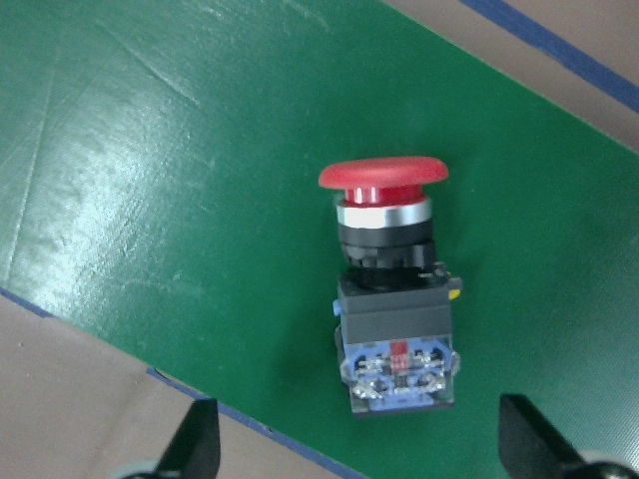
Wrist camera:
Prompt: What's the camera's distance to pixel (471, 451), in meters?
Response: 0.175 m.

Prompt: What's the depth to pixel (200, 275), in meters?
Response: 0.166 m.

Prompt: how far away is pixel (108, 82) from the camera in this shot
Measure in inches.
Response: 6.2 in.

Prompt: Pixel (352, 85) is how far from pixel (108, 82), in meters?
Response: 0.083 m.

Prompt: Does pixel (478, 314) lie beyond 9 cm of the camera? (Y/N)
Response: Y.

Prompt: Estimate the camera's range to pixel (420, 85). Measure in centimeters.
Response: 15.5 cm.

